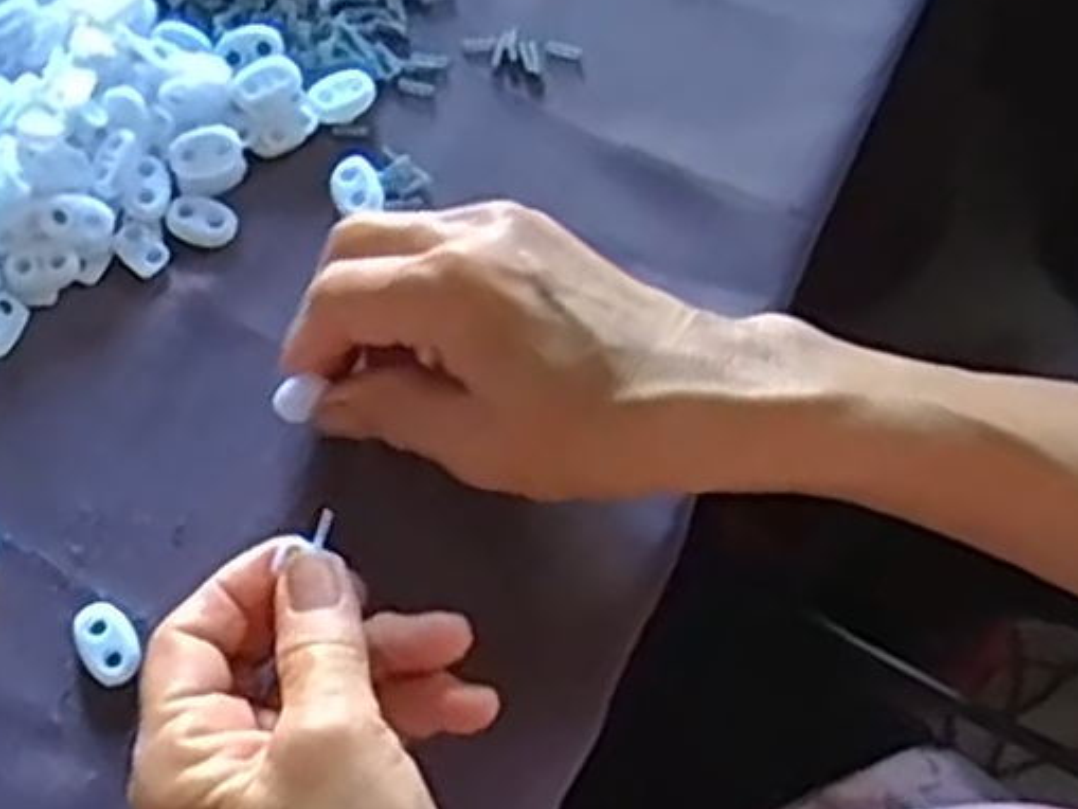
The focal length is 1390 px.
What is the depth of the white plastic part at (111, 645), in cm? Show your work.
Endpoints: (103, 600), (103, 689)
Physical size ≈ 2.4 cm
Apparent size = 689 - 600 = 89 px
Distance = focal length * physical size / apparent size = 1390 * 2.4 / 89 = 37.5 cm
